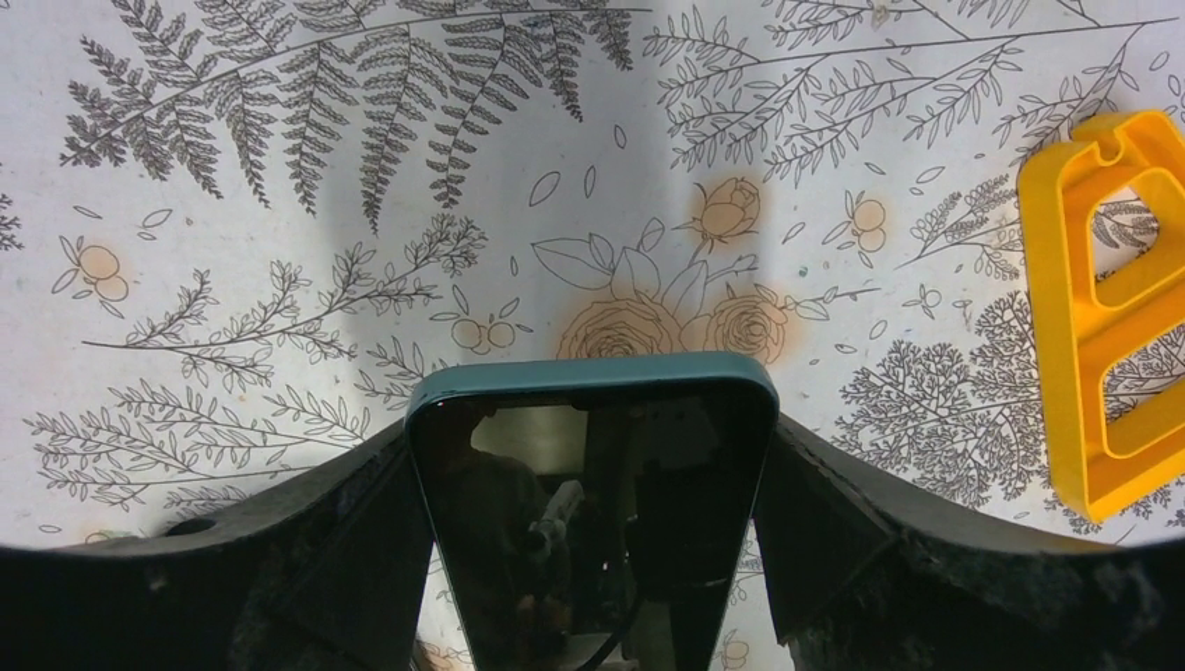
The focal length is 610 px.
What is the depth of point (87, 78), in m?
0.157
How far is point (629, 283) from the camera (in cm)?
18.6
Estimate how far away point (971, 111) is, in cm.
18.0
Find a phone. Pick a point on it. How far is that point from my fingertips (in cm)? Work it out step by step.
Where the fingertips would meet: at (595, 416), depth: about 14.9 cm
Phone: at (590, 457), depth: about 11.7 cm
Ahead = object depth - fingertip depth = 11.7 - 14.9 = -3.2 cm
Right of the fingertips: about -0.1 cm
Down from the fingertips: about 0.4 cm
Total distance = sqrt(ahead^2 + right^2 + down^2) = sqrt((-3.2)^2 + (-0.1)^2 + 0.4^2) = 3.2 cm
